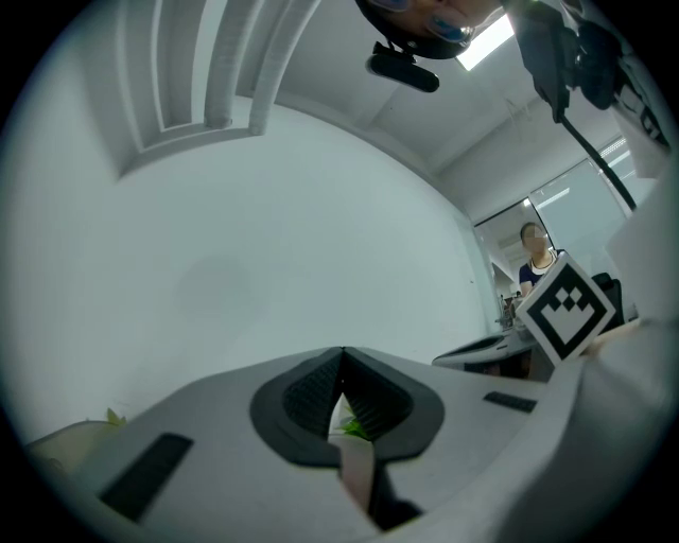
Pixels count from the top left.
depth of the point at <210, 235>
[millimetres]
About 398 mm.
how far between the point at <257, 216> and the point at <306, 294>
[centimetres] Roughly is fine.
Best guess: 31 cm.
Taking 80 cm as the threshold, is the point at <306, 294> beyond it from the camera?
nope
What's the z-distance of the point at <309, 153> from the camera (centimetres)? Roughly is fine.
Somewhere near 71 cm.
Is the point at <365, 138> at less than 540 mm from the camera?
nope
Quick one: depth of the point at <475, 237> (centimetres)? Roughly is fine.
The point at <475, 237> sits about 151 cm away.
